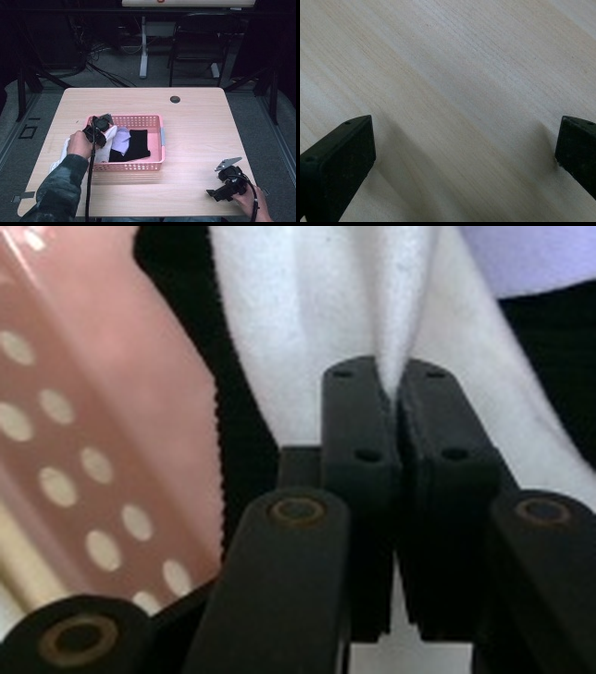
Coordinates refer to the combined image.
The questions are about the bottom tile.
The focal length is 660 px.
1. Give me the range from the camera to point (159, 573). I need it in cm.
14.5 cm
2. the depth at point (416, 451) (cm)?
8.7 cm
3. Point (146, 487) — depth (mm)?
158 mm
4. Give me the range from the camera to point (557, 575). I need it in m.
0.064 m
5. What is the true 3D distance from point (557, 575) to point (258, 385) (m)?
0.070 m
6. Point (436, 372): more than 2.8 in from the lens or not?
yes
